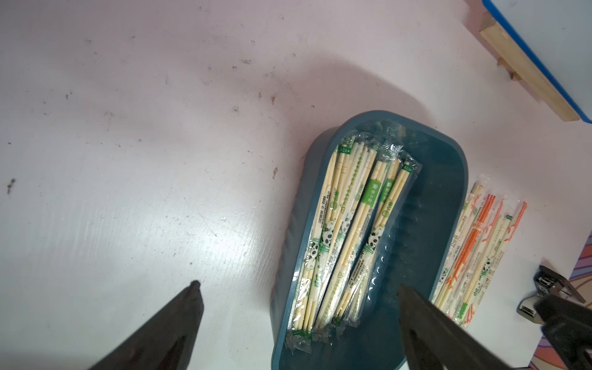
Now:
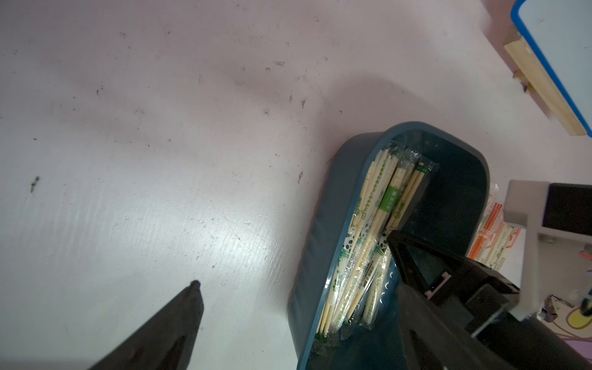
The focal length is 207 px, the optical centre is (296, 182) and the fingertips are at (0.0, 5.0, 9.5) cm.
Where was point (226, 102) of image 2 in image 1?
[194, 102]
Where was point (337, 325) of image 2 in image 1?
[325, 321]
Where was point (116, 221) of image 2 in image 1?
[91, 220]
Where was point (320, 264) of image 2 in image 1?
[291, 257]
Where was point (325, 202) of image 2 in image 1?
[299, 196]
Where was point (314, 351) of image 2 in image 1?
[298, 347]
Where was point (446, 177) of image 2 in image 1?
[428, 169]
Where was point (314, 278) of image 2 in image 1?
[287, 273]
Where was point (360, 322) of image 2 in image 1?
[346, 318]
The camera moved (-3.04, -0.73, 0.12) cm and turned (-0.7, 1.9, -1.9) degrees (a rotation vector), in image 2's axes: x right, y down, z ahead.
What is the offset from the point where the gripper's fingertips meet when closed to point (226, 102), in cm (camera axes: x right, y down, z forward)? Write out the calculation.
In image 1: (194, 102)
Lens distortion: small
Corrected for the turn = (194, 102) rotated by (0.7, -1.9, 1.9) degrees = (188, 94)
Parallax in x = 188 - 226 = -38 px
Pixels from centre = 188 - 296 = -108 px
Depth = (focal length * move right - pixels from centre * move ahead) / parallax = (207 * (-3.04) - (-108) * 0.12) / (-38) = (-629.28 - (-12.96)) / (-38) = -616.32 / (-38) = 16.2 cm
Right of the camera ~ -5.5 cm
Down from the camera ~ -5.8 cm
Offset = (right, down, depth) - fingertips = (-5.5, -5.8, 16.2) - (0.0, 5.0, 9.5) = (-5.5, -10.8, 6.7) cm
Would closing now pinch that exact spot? no
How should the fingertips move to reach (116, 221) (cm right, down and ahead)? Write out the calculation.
In image 1: (91, 220)
Lens distortion: small
Corrected for the turn = (91, 220) rotated by (0.7, -1.9, 1.9) degrees = (76, 212)
Parallax in x = 76 - 116 = -40 px
Pixels from centre = 76 - 296 = -220 px
Depth = (focal length * move right - pixels from centre * move ahead) / parallax = (207 * (-3.04) - (-220) * 0.12) / (-40) = (-629.28 - (-26.4)) / (-40) = -602.88 / (-40) = 15.1 cm
Right of the camera ~ -13.2 cm
Down from the camera ~ 2.7 cm
Offset = (right, down, depth) - fingertips = (-13.2, 2.7, 15.1) - (0.0, 5.0, 9.5) = (-13.2, -2.3, 5.6) cm
Would closing now pinch that exact spot? no
